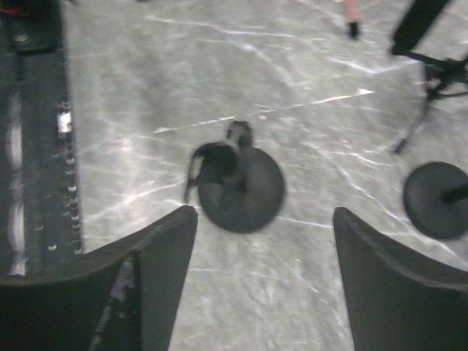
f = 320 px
- the tripod stand at [446, 72] forward distance from tips along the gripper's pointing direction: 11.2 inches.
- the tripod stand at [446, 72] left/right of gripper: Right.
